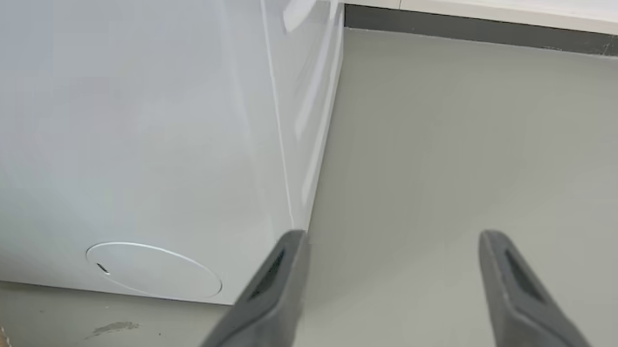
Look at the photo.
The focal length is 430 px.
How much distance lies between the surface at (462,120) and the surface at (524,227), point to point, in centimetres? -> 21.5 centimetres
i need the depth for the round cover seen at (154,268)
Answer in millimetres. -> 403 millimetres
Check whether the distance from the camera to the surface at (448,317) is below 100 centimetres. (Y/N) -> Y
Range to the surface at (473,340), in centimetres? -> 42.5 centimetres
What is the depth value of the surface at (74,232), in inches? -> 14.8 inches
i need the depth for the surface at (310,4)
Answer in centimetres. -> 42.7 centimetres
